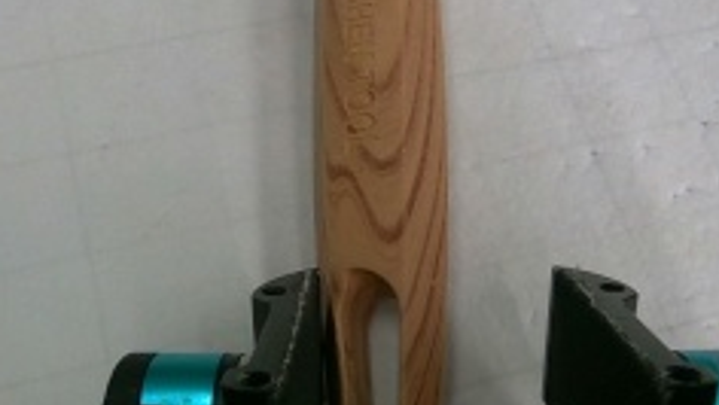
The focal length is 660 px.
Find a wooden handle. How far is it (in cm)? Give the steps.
Location: (379, 169)
Opposite edges: (318, 200), (446, 200)
Span in pixels = 446 - 318 = 128 px
True span ≈ 2.0 cm
Distance from the camera = focal length * true span / span in pixels = 660 * 2.0 / 128 = 10.3 cm
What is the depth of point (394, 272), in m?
0.092
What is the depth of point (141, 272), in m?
0.113
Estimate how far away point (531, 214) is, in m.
0.123
